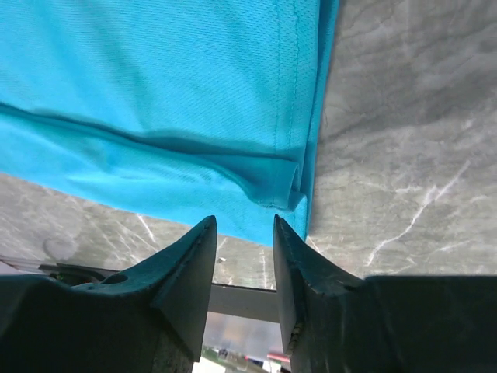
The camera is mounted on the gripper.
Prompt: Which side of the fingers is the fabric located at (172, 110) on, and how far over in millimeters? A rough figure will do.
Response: left 42 mm

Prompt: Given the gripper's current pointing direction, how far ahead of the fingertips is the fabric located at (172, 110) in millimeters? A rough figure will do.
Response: 60 mm

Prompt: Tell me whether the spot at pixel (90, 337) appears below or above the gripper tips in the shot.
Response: below

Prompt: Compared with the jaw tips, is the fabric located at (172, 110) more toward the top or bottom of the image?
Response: top

